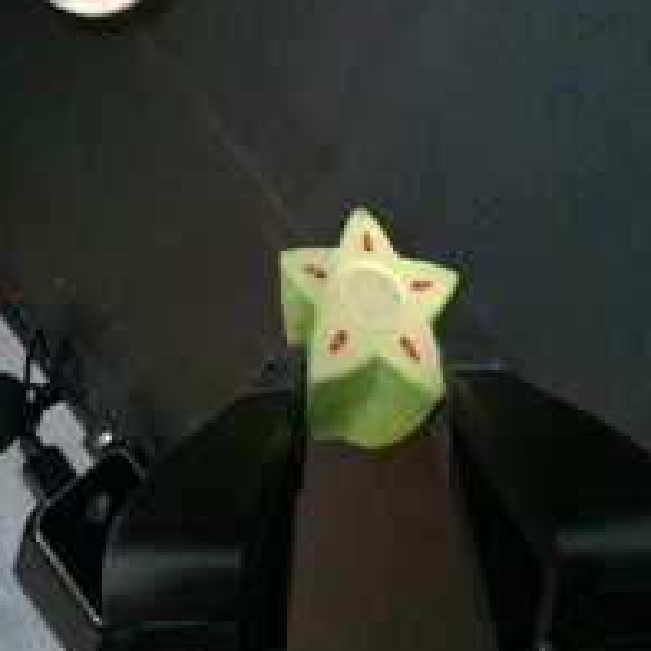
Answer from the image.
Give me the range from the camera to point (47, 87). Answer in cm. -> 22.6 centimetres
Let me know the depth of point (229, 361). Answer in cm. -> 21.2 centimetres
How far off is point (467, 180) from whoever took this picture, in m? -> 0.170 metres
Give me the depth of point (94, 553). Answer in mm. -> 199 millimetres
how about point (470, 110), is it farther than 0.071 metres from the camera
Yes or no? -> yes
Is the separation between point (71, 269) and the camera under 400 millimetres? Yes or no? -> yes
